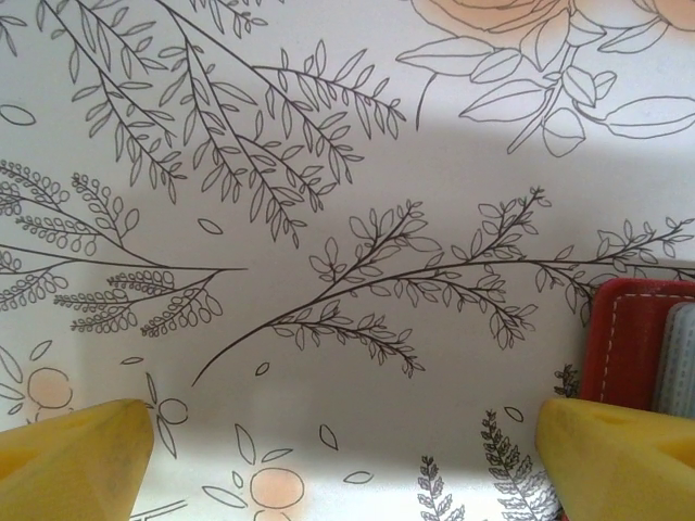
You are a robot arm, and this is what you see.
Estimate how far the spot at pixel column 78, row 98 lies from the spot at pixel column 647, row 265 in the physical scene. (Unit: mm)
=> ~128 mm
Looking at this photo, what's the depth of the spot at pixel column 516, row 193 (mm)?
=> ~90 mm
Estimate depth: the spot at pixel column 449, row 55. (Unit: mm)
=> ~86 mm
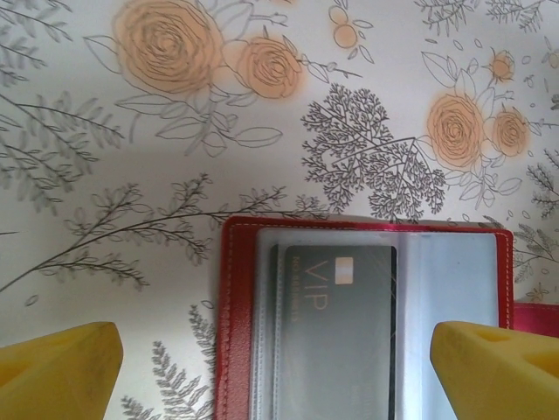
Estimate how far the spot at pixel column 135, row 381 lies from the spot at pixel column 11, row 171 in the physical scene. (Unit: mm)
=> ~84 mm
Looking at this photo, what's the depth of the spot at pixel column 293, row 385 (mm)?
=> ~143 mm
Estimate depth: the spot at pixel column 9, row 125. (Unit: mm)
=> ~112 mm
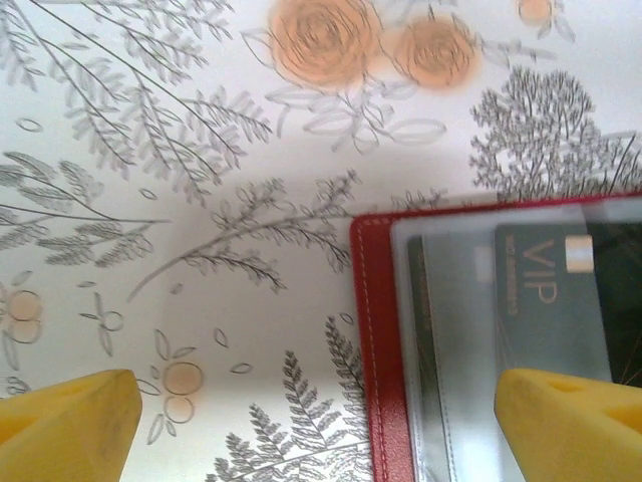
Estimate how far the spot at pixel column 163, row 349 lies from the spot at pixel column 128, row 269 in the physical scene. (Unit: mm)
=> ~29 mm
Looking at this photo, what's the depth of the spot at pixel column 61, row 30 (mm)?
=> ~136 mm
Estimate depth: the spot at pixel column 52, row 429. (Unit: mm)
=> ~66 mm
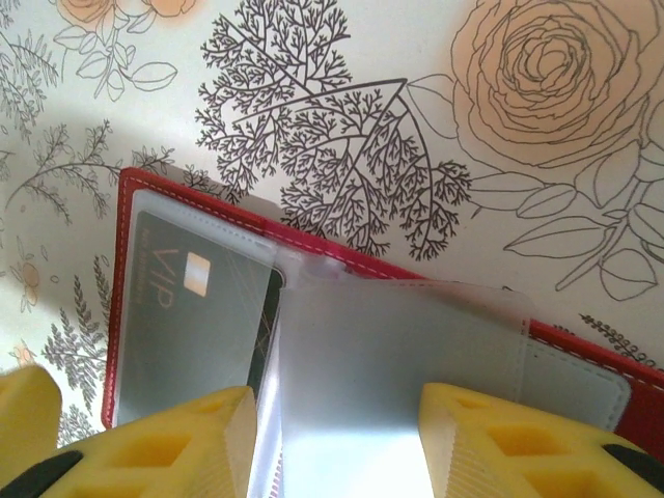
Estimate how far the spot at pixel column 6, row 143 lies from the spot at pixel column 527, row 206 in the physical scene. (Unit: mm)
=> ~205 mm
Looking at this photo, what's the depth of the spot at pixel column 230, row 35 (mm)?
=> ~108 mm
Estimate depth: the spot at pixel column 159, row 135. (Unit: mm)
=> ~127 mm
